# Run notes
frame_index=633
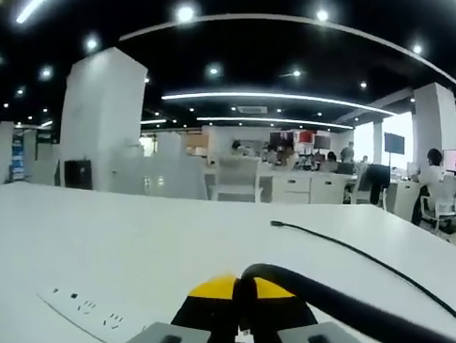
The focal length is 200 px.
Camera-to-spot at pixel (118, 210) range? roughly 0.54 m
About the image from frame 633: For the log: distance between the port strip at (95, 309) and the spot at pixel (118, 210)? roughly 0.43 m
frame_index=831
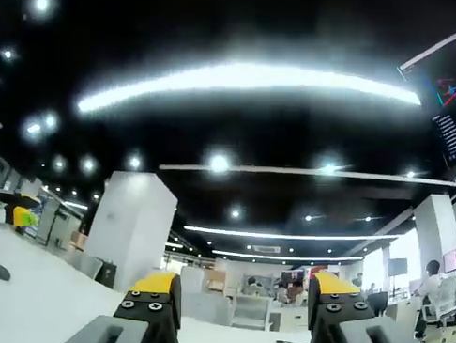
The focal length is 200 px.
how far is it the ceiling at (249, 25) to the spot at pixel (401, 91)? roughly 1.57 m
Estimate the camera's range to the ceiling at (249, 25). roughly 1.52 m
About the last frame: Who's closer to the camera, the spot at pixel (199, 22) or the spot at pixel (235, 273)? the spot at pixel (199, 22)
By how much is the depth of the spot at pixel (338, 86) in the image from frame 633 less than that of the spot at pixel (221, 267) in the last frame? 1.43 m
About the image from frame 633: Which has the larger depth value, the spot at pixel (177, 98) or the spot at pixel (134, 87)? the spot at pixel (177, 98)
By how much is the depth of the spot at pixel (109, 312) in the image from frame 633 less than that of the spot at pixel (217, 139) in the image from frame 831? 2.79 m
